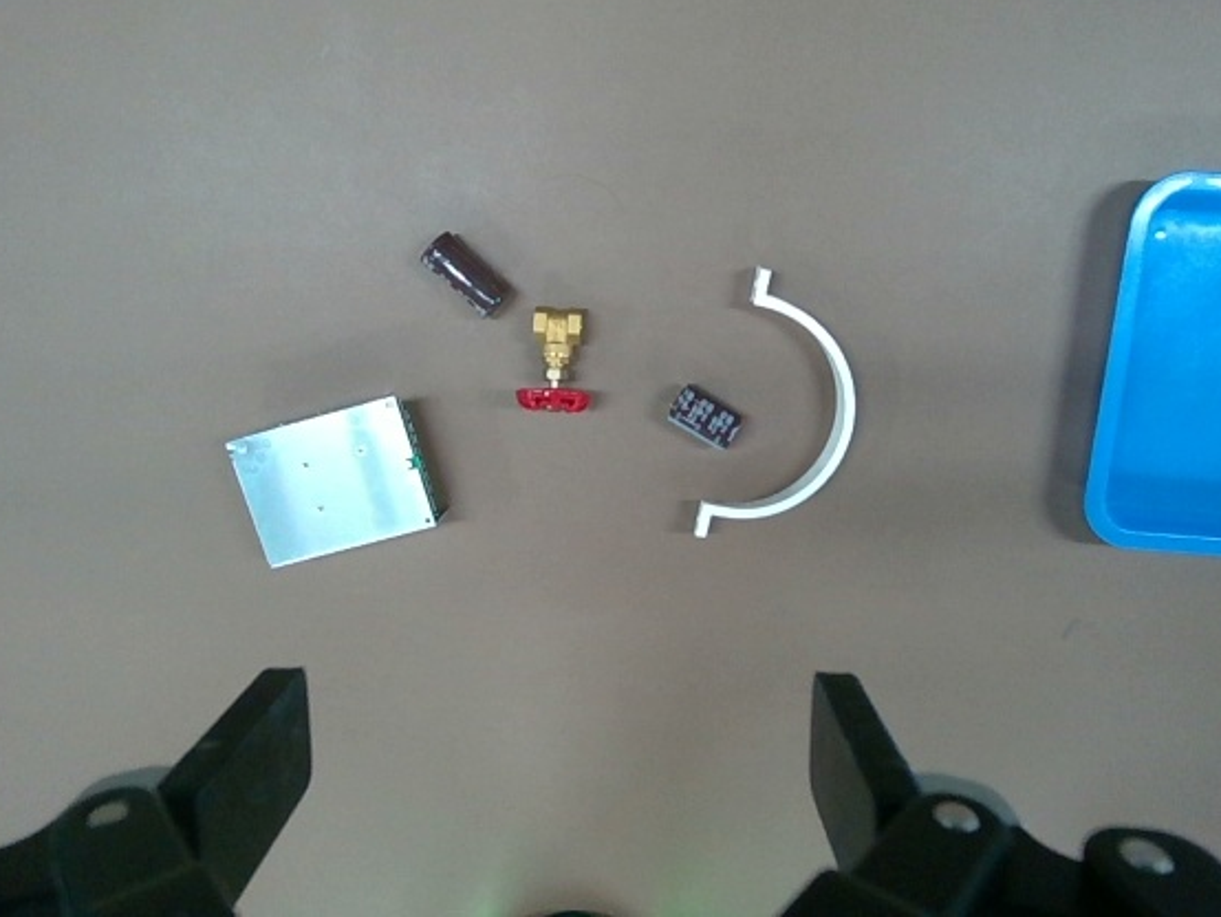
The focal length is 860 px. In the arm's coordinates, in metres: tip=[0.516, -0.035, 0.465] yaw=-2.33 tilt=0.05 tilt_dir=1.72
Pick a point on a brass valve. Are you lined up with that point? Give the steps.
Brass valve: at (556, 358)
Spot straight below the gripper: (618, 401)
Offset right in the image ~ -0.042 m
Offset up in the image ~ 0.034 m
Image right, in the arm's axes = (cos(yaw), sin(yaw)) = (cos(-2.33), sin(-2.33)) = (-0.688, -0.725)
Image up, in the arm's axes = (-sin(yaw), cos(yaw)) = (0.725, -0.688)
Move = offset right * image right + offset up * image up = -0.042 * (-0.688, -0.725) + 0.034 * (0.725, -0.688) = (0.054, 0.007) m
Target = tip + move = (0.516, -0.035) + (0.054, 0.007) = (0.570, -0.028) m
Distance to move = sqrt(0.054**2 + 0.007**2) = 0.054 m
Lined up (within 0.02 m)? 0.054 >= 0.02, so no
